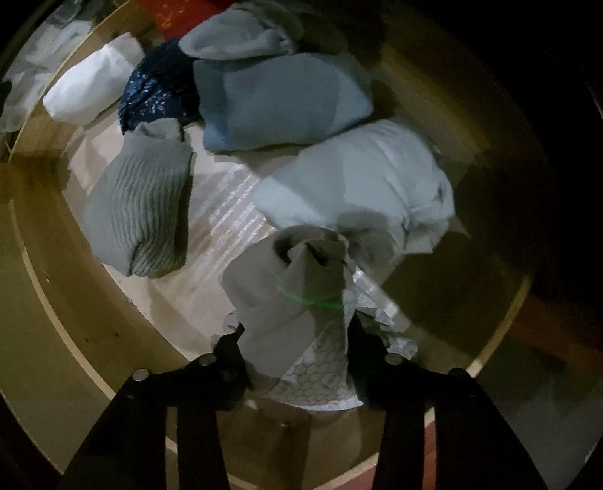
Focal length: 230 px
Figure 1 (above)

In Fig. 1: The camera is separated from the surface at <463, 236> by 147 millimetres.
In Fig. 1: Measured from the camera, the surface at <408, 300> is 152 millimetres away.
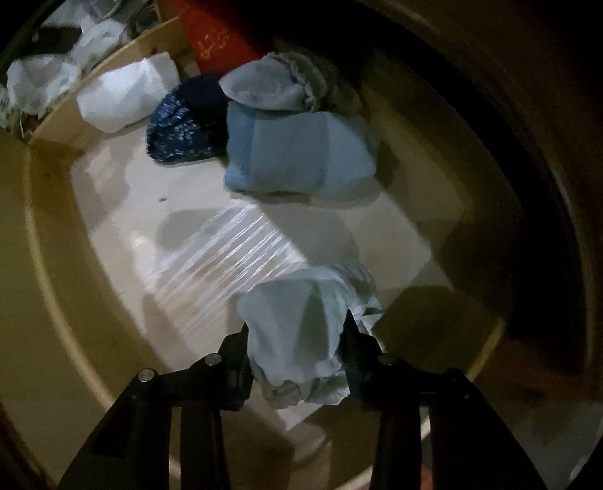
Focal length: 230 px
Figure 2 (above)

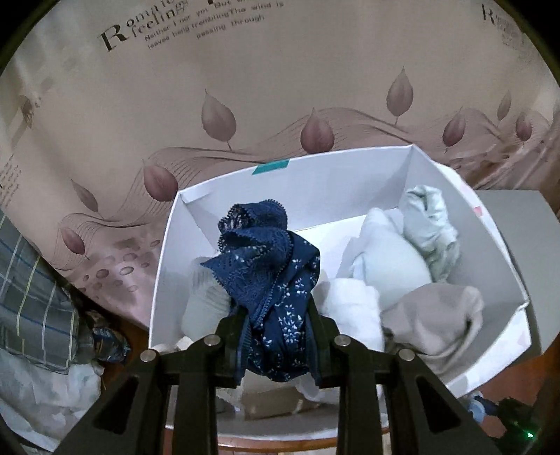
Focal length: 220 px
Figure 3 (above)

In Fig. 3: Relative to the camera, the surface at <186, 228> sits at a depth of 228 millimetres.
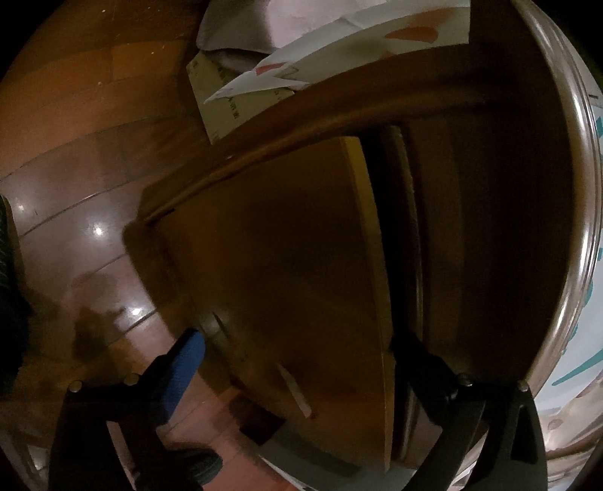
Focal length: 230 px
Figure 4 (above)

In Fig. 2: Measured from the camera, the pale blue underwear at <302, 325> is 89 millimetres away.
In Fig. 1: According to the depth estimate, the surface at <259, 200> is 116 millimetres from the camera.
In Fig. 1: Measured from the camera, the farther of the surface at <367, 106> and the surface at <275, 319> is the surface at <367, 106>.
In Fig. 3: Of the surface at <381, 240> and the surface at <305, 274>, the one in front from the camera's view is the surface at <305, 274>.
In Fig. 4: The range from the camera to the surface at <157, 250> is 356 millimetres.
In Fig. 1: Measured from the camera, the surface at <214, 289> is 151 millimetres away.
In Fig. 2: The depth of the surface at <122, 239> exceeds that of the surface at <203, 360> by 37 millimetres.
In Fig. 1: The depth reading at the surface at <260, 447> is 128 millimetres.
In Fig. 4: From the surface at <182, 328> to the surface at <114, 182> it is 298 millimetres.
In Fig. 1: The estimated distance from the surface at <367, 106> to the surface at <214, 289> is 155 millimetres.
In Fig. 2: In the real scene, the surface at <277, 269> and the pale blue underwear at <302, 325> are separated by 44 millimetres, point to point.
